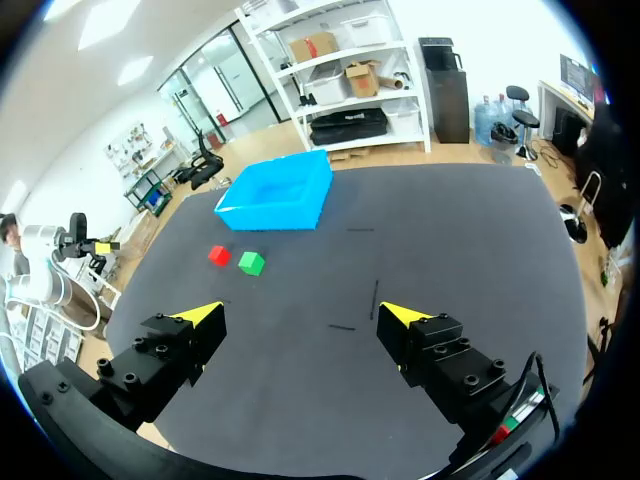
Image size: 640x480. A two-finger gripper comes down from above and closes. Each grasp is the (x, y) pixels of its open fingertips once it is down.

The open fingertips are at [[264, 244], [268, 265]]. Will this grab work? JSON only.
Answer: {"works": false, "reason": "slips"}

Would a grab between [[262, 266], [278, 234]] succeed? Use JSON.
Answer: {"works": false, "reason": "finger_hits_object"}

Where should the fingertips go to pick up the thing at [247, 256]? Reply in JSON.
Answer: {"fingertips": [[249, 284], [265, 250]]}

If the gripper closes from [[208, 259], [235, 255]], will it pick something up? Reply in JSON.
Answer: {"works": true}

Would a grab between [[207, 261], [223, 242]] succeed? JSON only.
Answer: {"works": false, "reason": "misses"}

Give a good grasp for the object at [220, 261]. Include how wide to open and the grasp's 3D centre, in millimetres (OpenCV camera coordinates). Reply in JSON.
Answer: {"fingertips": [[213, 268], [230, 248]], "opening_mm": 59, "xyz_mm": [-185, 54, 425]}

